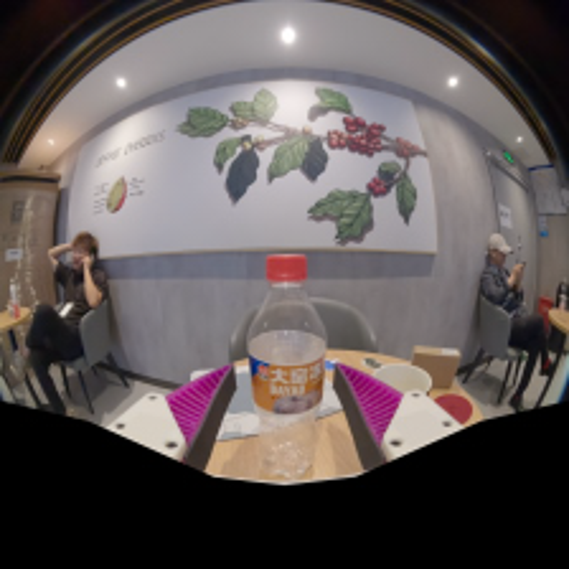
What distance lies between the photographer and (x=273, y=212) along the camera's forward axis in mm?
1176

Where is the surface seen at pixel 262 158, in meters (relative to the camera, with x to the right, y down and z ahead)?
(-0.123, -0.711, 1.125)

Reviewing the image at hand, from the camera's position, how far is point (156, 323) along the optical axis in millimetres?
1338

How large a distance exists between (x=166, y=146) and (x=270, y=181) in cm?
78.1

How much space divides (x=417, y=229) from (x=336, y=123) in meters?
0.839

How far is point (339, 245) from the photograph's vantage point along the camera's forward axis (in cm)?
120.3

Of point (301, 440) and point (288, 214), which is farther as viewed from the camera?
point (288, 214)

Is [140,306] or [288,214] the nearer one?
[288,214]

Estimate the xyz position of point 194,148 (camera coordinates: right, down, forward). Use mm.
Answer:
(-558, -834, 1105)

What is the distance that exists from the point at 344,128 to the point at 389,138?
318 millimetres

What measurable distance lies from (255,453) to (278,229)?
109.6 cm

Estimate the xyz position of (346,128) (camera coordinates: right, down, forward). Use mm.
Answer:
(385, -960, 1087)

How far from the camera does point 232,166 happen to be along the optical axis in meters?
1.130

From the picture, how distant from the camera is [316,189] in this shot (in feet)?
3.782

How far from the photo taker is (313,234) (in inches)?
47.04

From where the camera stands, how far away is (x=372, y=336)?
872mm

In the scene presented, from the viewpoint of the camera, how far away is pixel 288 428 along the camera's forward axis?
0.508ft

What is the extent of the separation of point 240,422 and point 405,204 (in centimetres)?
137.9

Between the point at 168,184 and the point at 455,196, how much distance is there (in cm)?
198.4

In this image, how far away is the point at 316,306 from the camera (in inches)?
46.49
